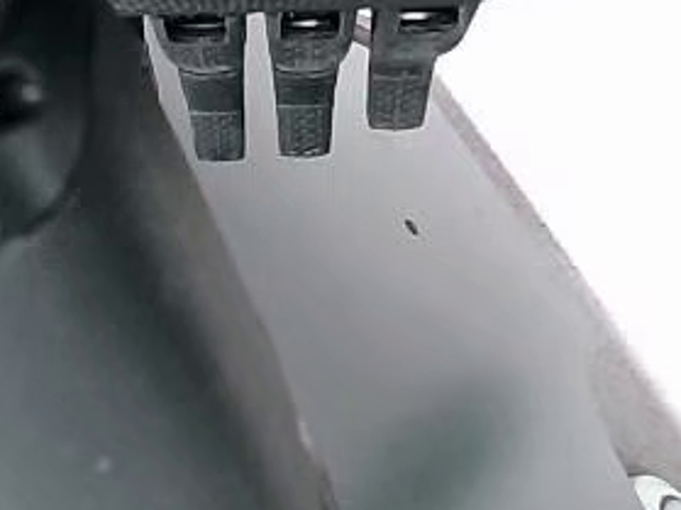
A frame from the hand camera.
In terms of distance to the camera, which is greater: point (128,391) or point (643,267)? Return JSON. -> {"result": "point (643,267)"}
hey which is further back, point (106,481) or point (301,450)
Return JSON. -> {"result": "point (301,450)"}
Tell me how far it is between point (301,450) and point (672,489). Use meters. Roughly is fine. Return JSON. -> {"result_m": 0.54}
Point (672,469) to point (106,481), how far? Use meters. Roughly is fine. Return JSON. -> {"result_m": 0.61}
